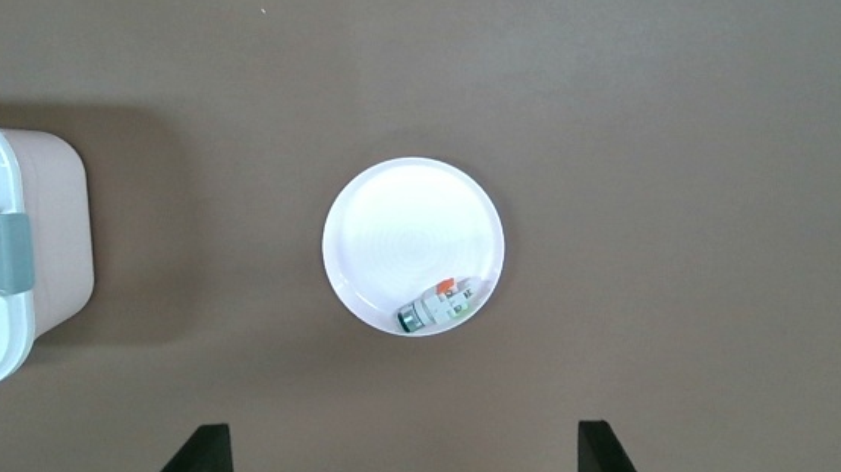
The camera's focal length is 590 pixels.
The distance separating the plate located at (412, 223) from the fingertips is 44.8 cm.
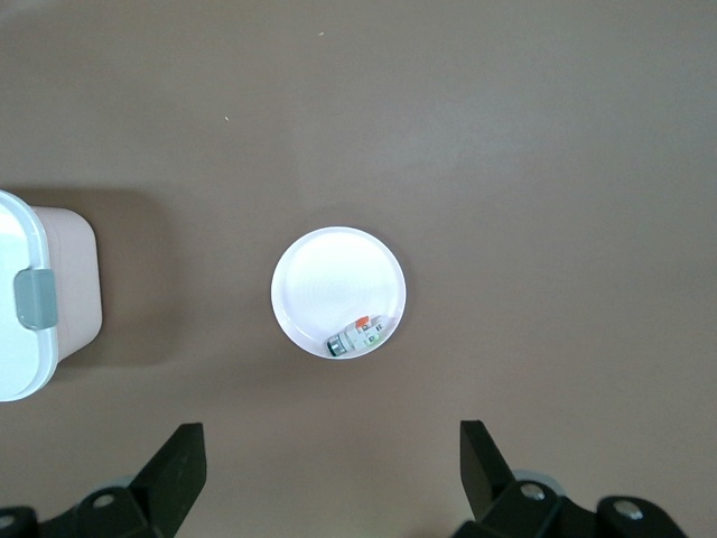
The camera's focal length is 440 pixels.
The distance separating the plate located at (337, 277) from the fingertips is 44.6 cm.
